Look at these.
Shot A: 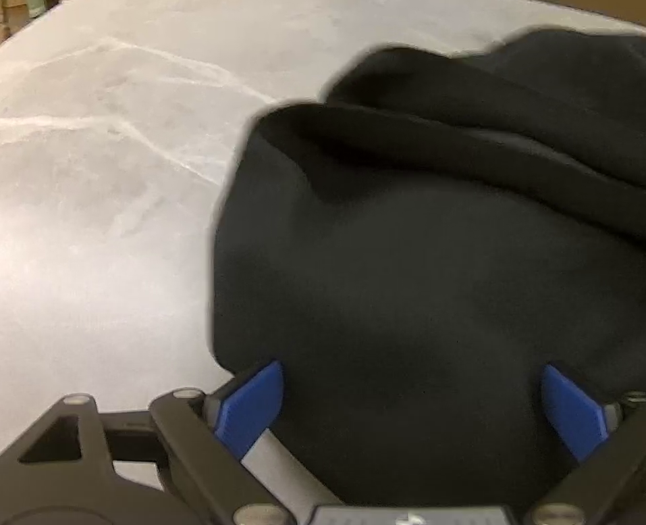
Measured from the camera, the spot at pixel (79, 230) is 0.238 m away.
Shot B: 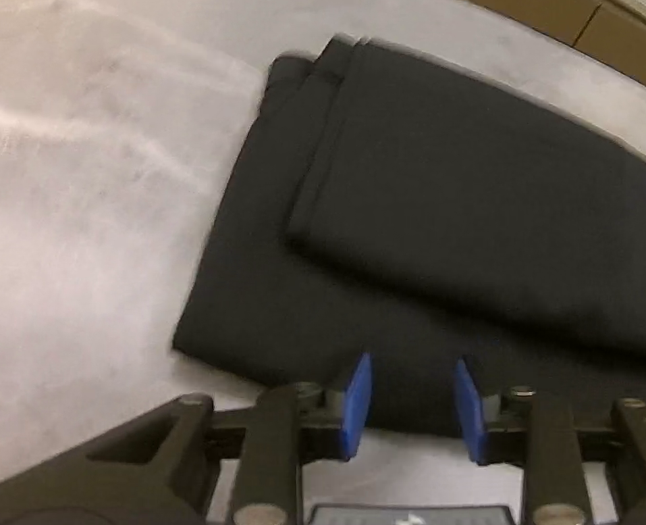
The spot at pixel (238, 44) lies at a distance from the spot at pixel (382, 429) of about 0.262 m.
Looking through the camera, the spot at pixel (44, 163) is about 0.213 m away.
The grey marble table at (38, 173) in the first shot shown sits 0.274 m from the camera.
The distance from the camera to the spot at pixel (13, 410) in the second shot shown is 0.147 m.
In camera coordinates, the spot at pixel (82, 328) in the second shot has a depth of 0.174 m.
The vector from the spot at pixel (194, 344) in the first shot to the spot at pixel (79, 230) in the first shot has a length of 0.100 m.
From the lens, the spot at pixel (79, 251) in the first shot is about 0.227 m away.
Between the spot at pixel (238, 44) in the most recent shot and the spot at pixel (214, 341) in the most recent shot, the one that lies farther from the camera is the spot at pixel (238, 44) in the most recent shot.
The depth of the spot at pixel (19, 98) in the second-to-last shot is 0.350 m.
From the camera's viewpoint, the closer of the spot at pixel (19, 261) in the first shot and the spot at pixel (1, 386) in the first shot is the spot at pixel (1, 386) in the first shot.
